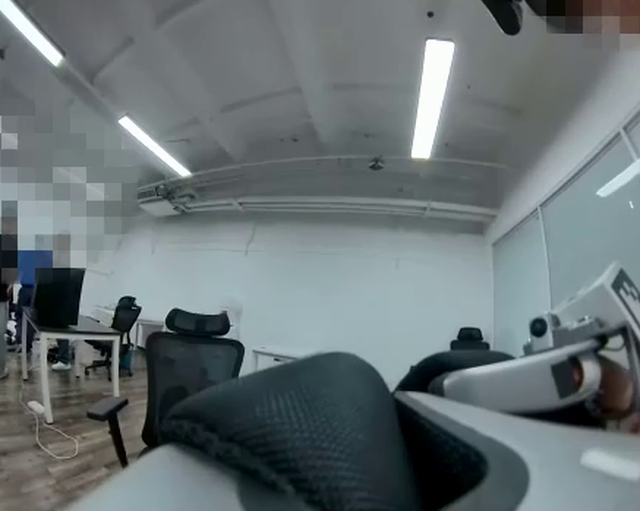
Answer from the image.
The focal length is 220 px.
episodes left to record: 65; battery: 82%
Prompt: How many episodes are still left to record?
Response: 65 episodes

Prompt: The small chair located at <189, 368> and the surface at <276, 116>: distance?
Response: ~3.27 metres

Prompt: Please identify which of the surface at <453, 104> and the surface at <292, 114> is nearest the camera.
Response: The surface at <453, 104> is nearer the lens.

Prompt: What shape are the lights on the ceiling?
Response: They are long, narrow rectangles.

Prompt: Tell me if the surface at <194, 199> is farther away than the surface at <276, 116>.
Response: Yes.

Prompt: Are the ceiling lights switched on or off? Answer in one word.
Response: On

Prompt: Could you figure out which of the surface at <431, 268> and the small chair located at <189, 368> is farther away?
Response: The surface at <431, 268>, by depth.

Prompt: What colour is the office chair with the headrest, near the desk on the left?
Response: Black

